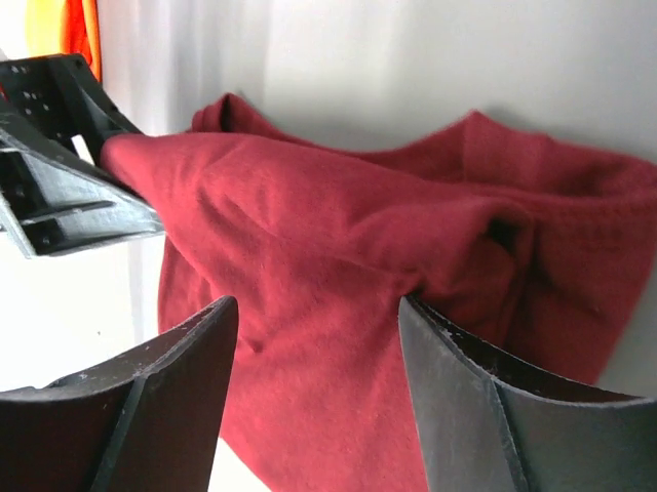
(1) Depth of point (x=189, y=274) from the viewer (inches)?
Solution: around 10.9 inches
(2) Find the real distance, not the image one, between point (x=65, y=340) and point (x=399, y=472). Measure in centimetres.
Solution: around 84.2 centimetres
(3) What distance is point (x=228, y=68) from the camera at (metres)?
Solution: around 0.229 metres
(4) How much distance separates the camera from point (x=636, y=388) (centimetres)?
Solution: around 10.2 centimetres
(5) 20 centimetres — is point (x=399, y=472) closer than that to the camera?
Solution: yep
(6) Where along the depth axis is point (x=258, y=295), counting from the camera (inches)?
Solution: around 7.6 inches
